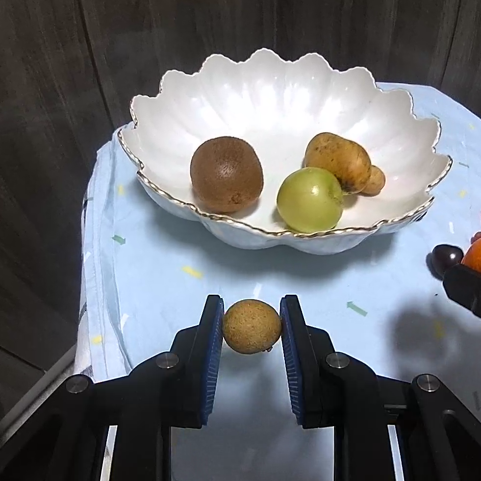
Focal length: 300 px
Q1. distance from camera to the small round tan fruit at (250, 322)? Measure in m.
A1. 0.105 metres

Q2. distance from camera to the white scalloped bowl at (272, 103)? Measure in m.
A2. 0.337 metres

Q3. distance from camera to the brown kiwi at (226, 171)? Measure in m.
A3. 0.205 metres

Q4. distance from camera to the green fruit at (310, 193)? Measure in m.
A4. 0.197 metres

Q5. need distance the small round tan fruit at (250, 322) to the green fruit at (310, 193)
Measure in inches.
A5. 4.5 inches

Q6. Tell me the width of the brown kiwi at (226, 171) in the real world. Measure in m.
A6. 0.052 metres

